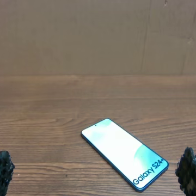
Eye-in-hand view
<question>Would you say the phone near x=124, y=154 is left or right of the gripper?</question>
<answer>right</answer>
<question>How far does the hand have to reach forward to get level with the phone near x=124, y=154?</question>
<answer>6.2 inches</answer>
